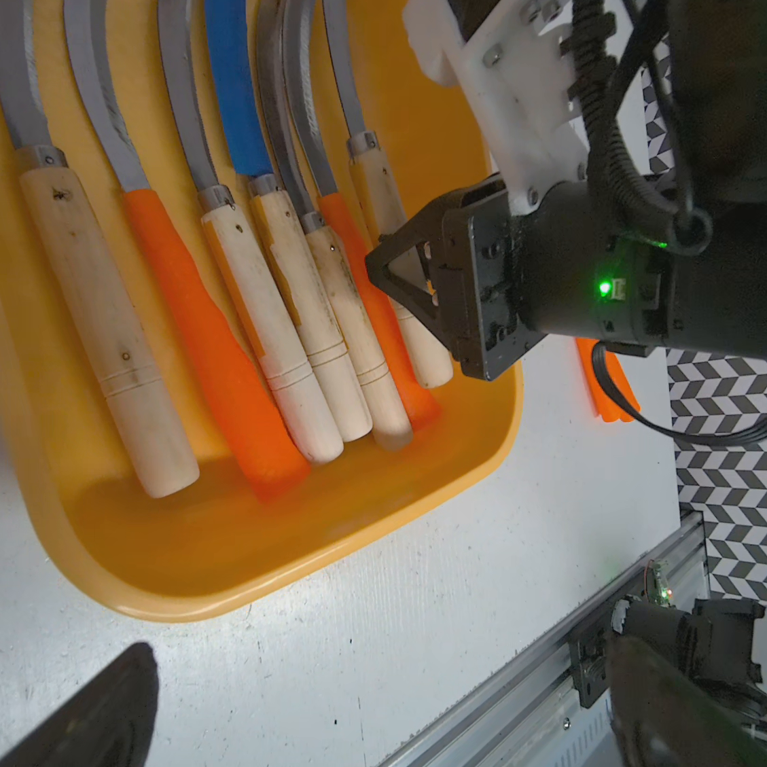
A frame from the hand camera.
**does the gripper need to shift right to line up with the orange handle at (242, 407)**
nope

**Where is the blue blade vertically relative to where my hand is pointing, in the wrist camera image? Answer in millimeters. No need to be exact. Answer in a sentence.**
The up/down move of the end effector in its own frame that lines it up with the blue blade is 144 millimeters up.

**Give the along-axis distance from the fingertip plane to the orange handle at (242, 407). Answer in millimeters. No need to be exact. Answer in a sentence.**
The forward offset of the orange handle at (242, 407) from the gripper's fingertips along the approach axis is 130 millimeters.

**Does reaching the blue blade mean moving the hand left or right? Answer in a sentence.**
The lateral correction needed for the blue blade is to the left.

**Along the tool's pointing axis, how far past the tip is the blue blade? Answer in millimeters. No need to be exact. Answer in a sentence.**
Only counting the approach direction, the blue blade is forward of the fingertip plane by 222 millimeters.

